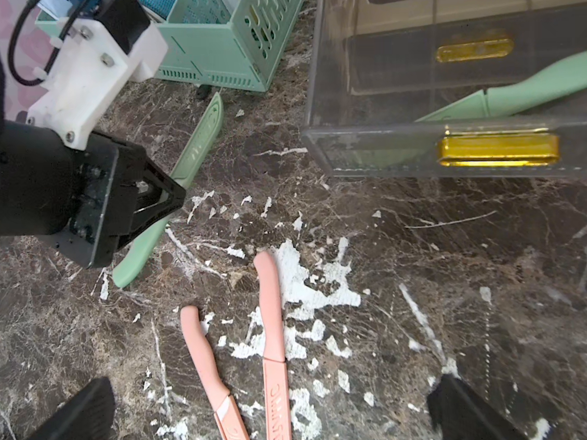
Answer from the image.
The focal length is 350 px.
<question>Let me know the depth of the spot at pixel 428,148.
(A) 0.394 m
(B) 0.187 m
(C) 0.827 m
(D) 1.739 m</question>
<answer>(B) 0.187 m</answer>
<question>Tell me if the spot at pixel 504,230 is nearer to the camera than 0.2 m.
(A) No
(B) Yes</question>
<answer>(A) No</answer>
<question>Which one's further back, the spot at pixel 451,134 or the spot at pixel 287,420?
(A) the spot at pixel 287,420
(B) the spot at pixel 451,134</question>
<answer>(A) the spot at pixel 287,420</answer>
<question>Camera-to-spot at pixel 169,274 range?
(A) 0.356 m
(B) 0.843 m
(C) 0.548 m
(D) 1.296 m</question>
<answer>(A) 0.356 m</answer>
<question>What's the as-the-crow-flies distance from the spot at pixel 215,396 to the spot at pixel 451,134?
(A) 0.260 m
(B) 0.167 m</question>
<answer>(A) 0.260 m</answer>
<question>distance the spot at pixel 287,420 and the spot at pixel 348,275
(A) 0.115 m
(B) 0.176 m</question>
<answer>(A) 0.115 m</answer>
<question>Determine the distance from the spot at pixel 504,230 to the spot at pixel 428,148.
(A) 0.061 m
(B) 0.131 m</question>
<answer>(B) 0.131 m</answer>
